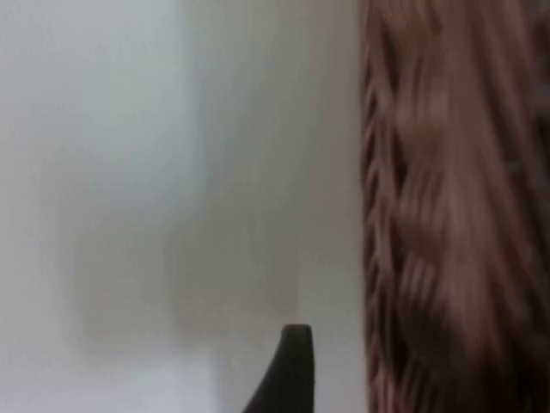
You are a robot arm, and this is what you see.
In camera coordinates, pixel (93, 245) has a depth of 119 millimetres.
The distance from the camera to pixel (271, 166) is 135 millimetres.
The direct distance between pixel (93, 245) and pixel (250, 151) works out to 43 millimetres.
